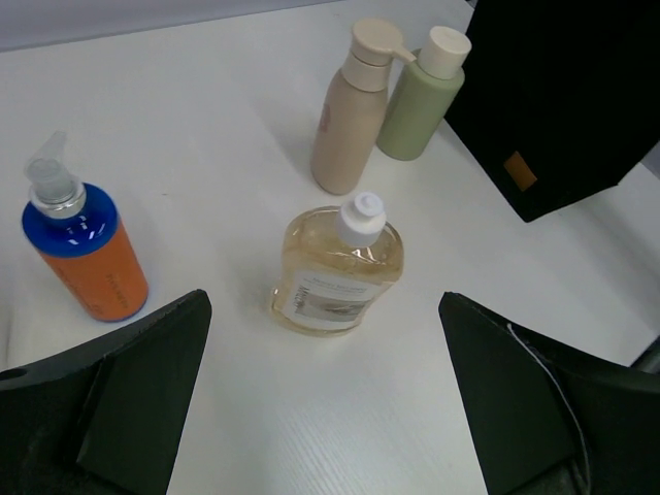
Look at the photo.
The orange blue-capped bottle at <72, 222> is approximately 2.1in in width.
